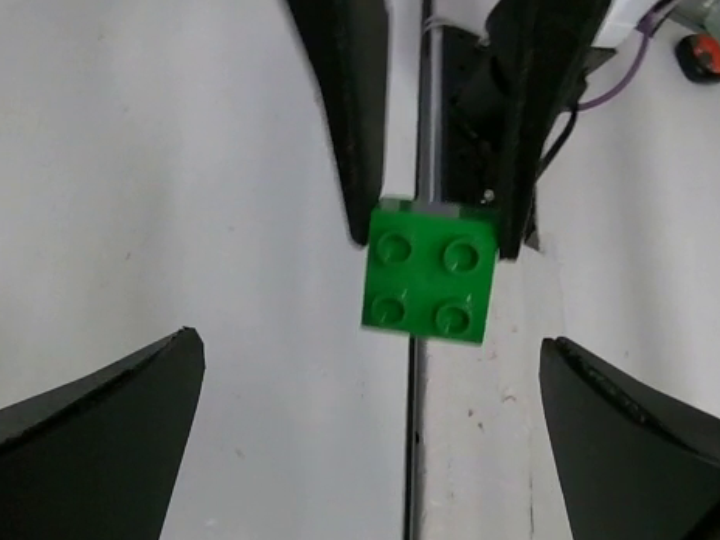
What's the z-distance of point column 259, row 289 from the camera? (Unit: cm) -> 40.3
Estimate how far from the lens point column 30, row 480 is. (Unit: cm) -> 8.1
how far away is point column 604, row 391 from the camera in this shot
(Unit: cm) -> 10.5
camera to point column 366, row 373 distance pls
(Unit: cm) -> 41.3
